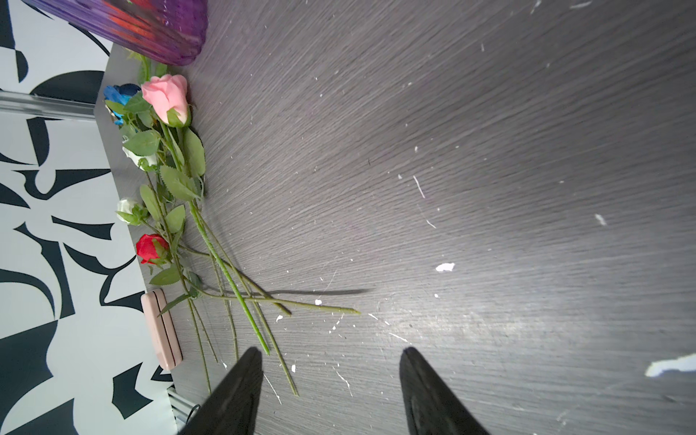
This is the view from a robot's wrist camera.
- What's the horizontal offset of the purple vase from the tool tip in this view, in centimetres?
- left: 18 cm
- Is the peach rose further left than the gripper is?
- yes
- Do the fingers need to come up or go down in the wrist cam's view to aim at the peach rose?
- up
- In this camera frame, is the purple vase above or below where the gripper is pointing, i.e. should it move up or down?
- up
